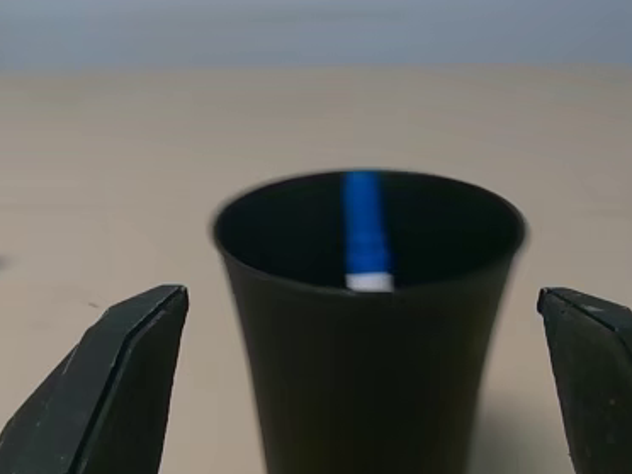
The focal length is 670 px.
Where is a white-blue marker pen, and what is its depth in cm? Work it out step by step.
Location: (364, 228)
Opposite edges: (345, 232), (386, 231)
Size in pixels = √((386 - 345)² + (232 - 231)²) = 41 px
Physical size ≈ 1.3 cm
Distance from the camera = focal length × physical size / size in pixels = 670 × 1.3 / 41 = 21.2 cm
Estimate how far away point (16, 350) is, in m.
0.340
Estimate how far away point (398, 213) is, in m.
0.210
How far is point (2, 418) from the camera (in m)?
0.289
